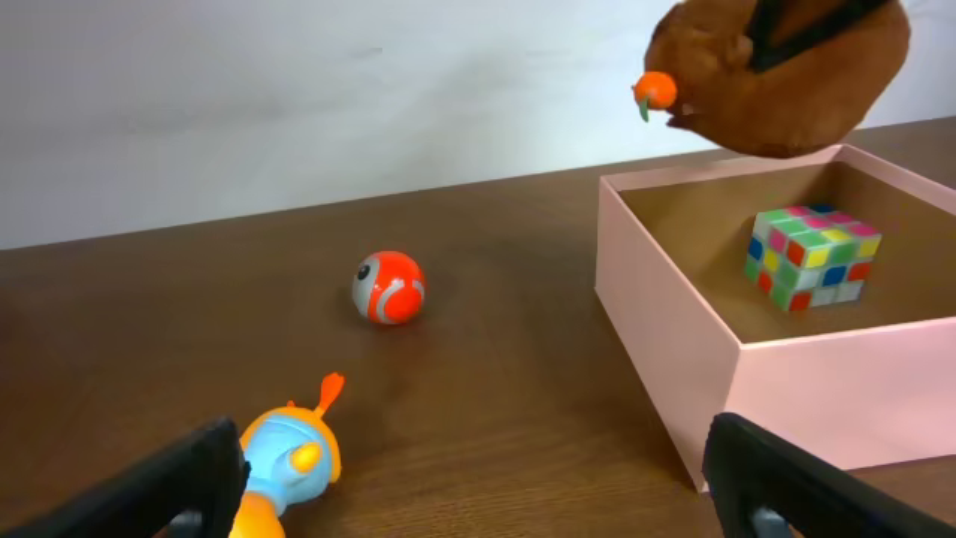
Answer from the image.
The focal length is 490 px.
If the multicoloured puzzle cube seen at column 811, row 251 is dragged toward the orange-and-blue toy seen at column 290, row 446, which side of the multicoloured puzzle cube seen at column 811, row 251 trails, right or left? Format: JSON
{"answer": "right"}
Suppose a light puff of air blows the multicoloured puzzle cube seen at column 811, row 251 slightly toward the camera's right. Do the multicoloured puzzle cube seen at column 811, row 251 and the orange-and-blue toy end up closer together or further apart? Format: JSON
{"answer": "further apart"}
For a loop over y counting down from height-1 in top-left-origin pixel coordinates, which is reached first, the multicoloured puzzle cube seen at column 811, row 251 or the orange-and-blue toy? Format: JSON
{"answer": "the orange-and-blue toy"}
